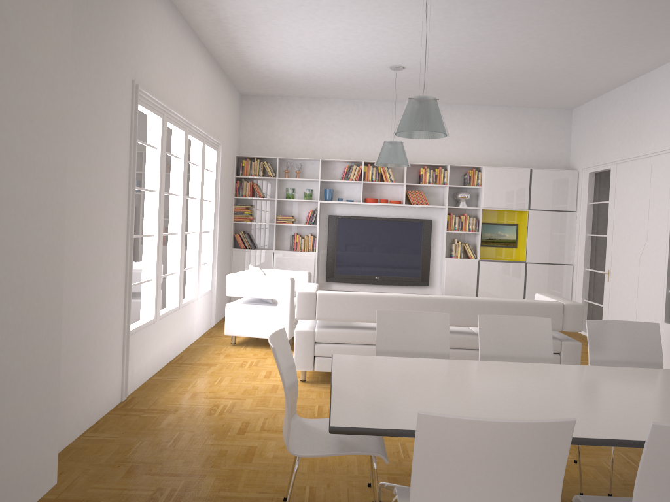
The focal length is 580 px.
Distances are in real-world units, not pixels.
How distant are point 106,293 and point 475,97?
6498mm

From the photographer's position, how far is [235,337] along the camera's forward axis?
22.3ft

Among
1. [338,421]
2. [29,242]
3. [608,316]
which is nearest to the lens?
[338,421]

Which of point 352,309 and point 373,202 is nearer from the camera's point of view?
point 352,309

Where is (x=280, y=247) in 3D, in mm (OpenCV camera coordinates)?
(-883, 138, 9379)

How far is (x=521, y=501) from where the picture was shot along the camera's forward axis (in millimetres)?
1798

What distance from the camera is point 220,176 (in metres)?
8.03

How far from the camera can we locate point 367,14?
556 centimetres

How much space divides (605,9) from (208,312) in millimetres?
5638

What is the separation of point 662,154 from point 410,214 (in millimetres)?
3728

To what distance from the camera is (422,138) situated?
5.07 meters

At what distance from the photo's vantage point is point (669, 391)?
2862mm

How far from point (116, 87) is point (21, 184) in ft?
5.76

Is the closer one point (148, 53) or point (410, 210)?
point (148, 53)

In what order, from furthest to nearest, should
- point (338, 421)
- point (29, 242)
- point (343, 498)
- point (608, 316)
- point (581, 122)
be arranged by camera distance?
1. point (581, 122)
2. point (608, 316)
3. point (343, 498)
4. point (29, 242)
5. point (338, 421)

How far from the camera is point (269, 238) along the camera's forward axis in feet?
30.7

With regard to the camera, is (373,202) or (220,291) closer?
(220,291)

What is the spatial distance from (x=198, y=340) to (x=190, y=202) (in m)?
1.67

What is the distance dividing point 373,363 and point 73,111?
7.73 feet

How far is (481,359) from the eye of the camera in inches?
146

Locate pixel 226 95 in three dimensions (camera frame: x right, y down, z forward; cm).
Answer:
(-153, -201, 815)

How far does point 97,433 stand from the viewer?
389 centimetres

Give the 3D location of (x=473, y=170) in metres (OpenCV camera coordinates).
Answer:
(2.17, -1.07, 9.11)
